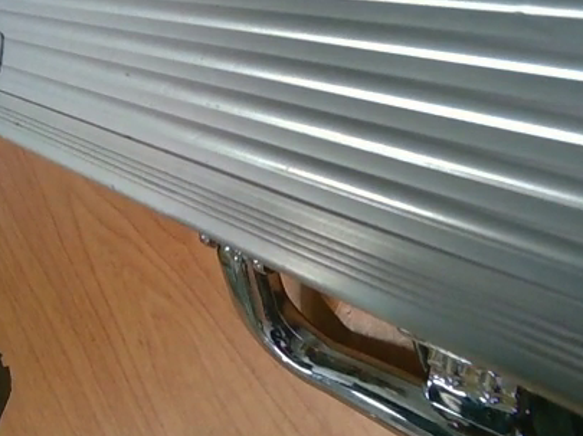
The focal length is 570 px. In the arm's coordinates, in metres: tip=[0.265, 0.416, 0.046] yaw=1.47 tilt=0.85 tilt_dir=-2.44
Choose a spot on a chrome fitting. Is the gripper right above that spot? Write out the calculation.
Chrome fitting: pixel (471, 387)
Where the gripper would land: (367, 319)
Error right in the picture ≈ 0.024 m
Error up in the picture ≈ -0.008 m
Picture right, in the arm's axes = (cos(yaw), sin(yaw)) = (cos(1.47), sin(1.47)) = (0.101, 0.995)
Picture up, in the arm's axes = (-sin(yaw), cos(yaw)) = (-0.995, 0.101)
Move = error right × picture right + error up × picture up = 0.024 × (0.101, 0.995) + (-0.008) × (-0.995, 0.101) = (0.010, 0.023) m
Goal = tip + move = (0.265, 0.416) + (0.010, 0.023) = (0.275, 0.439) m
Distance to move = √(0.010² + 0.023²) = 0.025 m
Lined up (within 0.02 m)? 0.025 ≥ 0.02, so no
